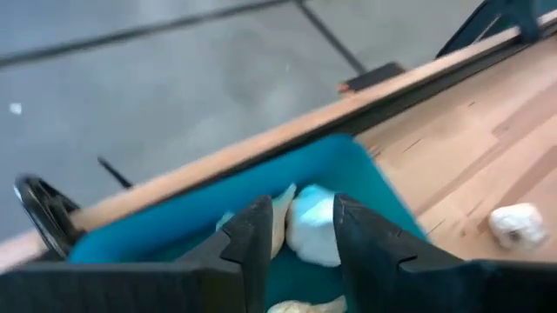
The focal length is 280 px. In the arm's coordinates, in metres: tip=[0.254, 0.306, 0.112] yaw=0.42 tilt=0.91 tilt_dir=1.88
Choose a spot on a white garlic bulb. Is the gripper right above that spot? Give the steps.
White garlic bulb: pixel (314, 228)
Going straight down, the gripper lands at: (271, 267)
Error right in the picture: about 0.024 m
Error up in the picture: about 0.017 m
Picture right, in the arm's axes = (cos(yaw), sin(yaw)) = (cos(0.42), sin(0.42)) = (0.913, 0.408)
Picture up, in the arm's axes = (-sin(yaw), cos(yaw)) = (-0.408, 0.913)
Move = error right * picture right + error up * picture up = 0.024 * (0.913, 0.408) + 0.017 * (-0.408, 0.913) = (0.015, 0.025) m
New position = tip + move = (0.254, 0.306) + (0.015, 0.025) = (0.269, 0.331) m
Length of the move = sqrt(0.015^2 + 0.025^2) = 0.029 m
Lined up (within 0.02 m)? 0.029 >= 0.02, so no
